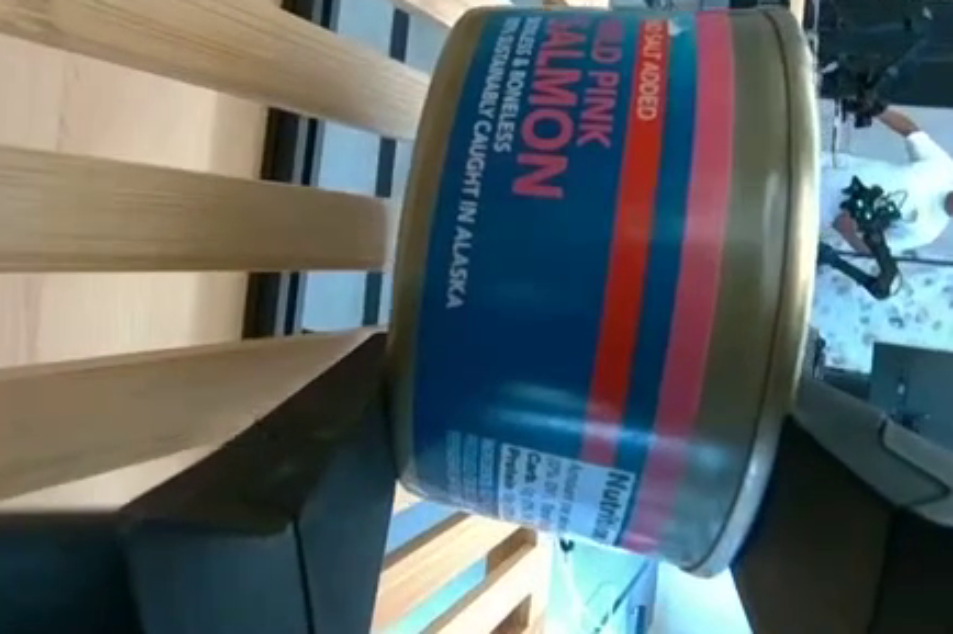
1. how long the blue salmon can is?
6.9 cm.
2. width check, the blue salmon can vs 3.2 cm: is it wider
(Y/N)
Y.
3. From this vantage point, how far off is the blue salmon can?
8.1 cm.
